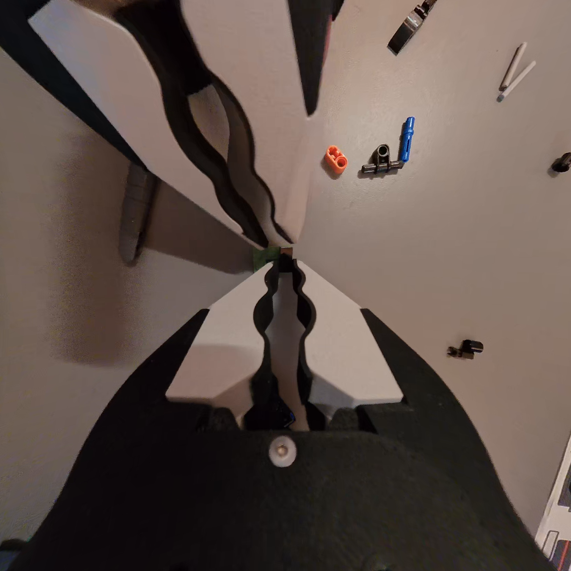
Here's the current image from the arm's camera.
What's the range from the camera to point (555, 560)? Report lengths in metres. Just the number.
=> 0.174
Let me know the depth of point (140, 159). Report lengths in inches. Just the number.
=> 3.5
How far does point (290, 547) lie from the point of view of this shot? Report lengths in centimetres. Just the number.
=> 3.8
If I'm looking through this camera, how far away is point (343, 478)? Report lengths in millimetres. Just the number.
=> 46
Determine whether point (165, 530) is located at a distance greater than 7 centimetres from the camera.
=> No
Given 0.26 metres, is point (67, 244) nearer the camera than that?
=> Yes
